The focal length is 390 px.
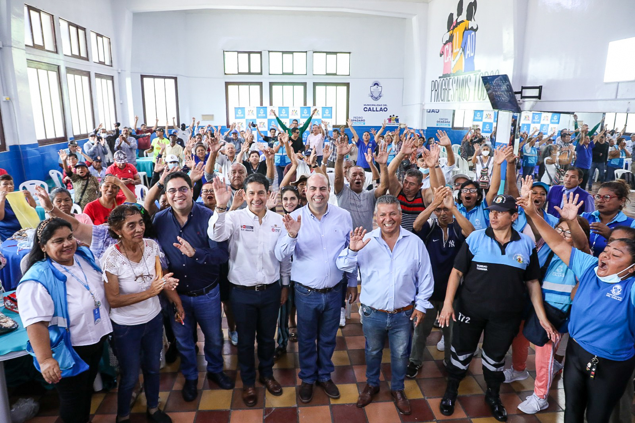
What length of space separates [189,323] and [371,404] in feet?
4.95

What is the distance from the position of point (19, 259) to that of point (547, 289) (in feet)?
13.4

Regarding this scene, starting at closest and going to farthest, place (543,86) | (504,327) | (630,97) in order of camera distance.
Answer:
(504,327) < (630,97) < (543,86)

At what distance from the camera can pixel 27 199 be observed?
393 centimetres

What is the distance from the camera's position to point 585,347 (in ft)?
7.49

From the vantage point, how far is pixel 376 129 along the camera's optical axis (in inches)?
636

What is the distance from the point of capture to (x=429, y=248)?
3.17 metres

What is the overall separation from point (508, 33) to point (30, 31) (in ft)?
31.7

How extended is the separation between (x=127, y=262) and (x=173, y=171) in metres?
0.81

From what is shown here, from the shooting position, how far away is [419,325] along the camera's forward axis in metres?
3.32

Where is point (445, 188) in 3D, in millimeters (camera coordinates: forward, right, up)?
(3012, 981, 174)

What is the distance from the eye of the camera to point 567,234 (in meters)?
2.76

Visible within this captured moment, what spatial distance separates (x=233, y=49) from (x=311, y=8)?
13.6ft

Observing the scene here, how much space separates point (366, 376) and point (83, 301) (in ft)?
6.87

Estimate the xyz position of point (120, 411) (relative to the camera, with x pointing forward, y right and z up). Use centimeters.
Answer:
(265, -134, -136)

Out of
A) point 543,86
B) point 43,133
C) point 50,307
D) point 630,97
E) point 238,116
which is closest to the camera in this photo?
point 50,307

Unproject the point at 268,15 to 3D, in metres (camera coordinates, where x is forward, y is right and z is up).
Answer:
(14.82, -1.87, 7.43)

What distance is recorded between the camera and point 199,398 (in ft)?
9.96

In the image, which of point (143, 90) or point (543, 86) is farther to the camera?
point (143, 90)

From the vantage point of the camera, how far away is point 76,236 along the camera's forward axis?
113 inches

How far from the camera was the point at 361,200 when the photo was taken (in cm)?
386

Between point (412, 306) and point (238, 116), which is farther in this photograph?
point (238, 116)

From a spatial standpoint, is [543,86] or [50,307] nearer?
[50,307]
